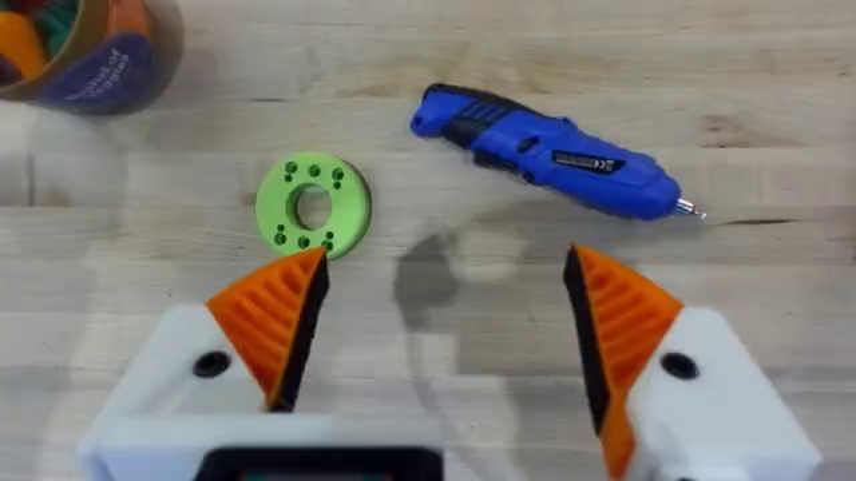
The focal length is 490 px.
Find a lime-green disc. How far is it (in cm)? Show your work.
Position in the image: (308, 171)
Edge pixels: (256, 205), (369, 205)
Apparent size = 369 − 256 = 113 px
Actual size ≈ 9.1 cm
Depth = focal length × actual size ÷ apparent size = 490 × 9.1 ÷ 113 = 39.5 cm
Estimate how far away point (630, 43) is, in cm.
39.1
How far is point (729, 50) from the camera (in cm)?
38.5
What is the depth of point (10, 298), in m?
0.43
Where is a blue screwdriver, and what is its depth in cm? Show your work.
Position in the image: (524, 142)
Edge pixels: (422, 103), (695, 206)
Apparent size = √((695 − 422)² + (206 − 103)²) = 292 px
Actual size ≈ 22.5 cm
Depth = focal length × actual size ÷ apparent size = 490 × 22.5 ÷ 292 = 37.8 cm
